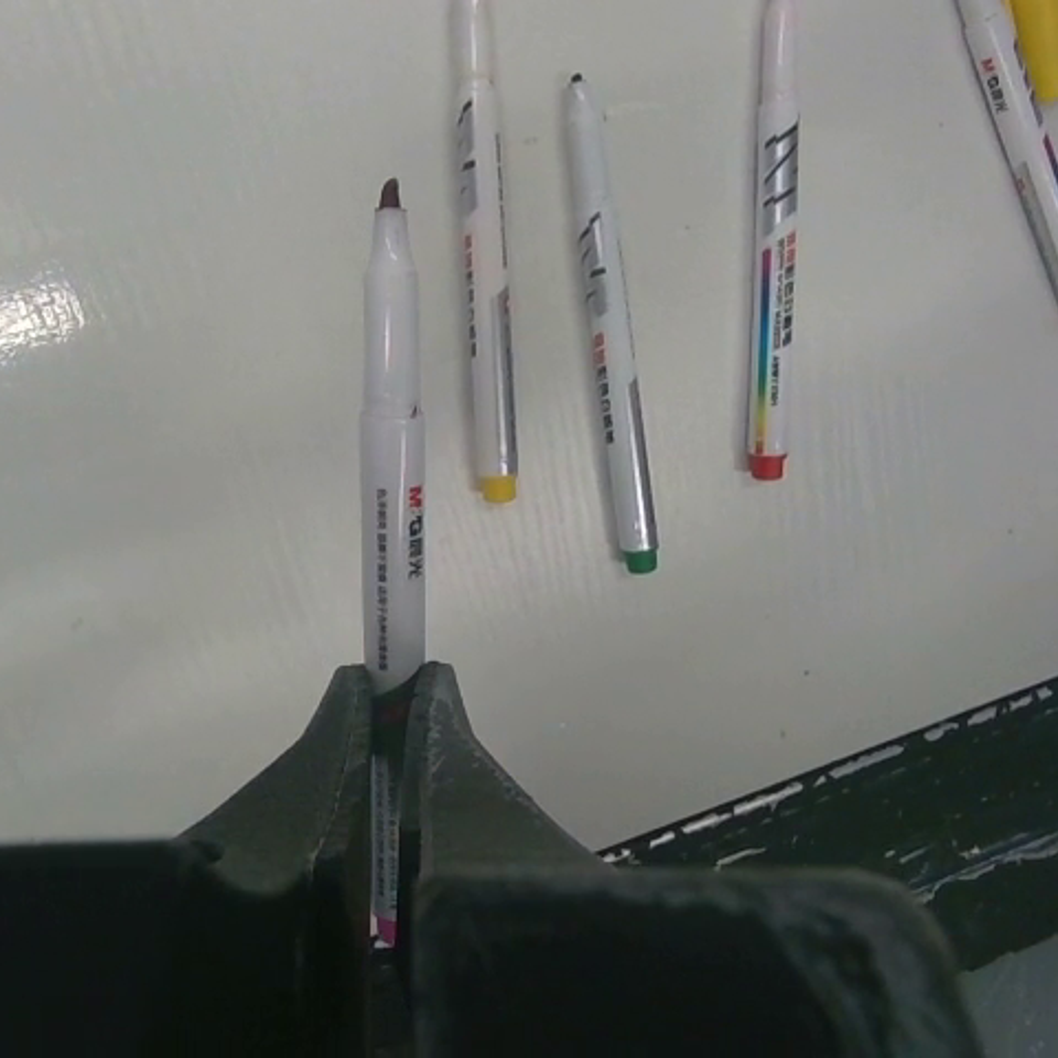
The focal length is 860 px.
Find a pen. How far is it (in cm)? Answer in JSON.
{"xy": [600, 247], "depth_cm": 21.5}
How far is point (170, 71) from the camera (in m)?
0.187
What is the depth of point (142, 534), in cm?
21.4
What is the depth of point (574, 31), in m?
0.205
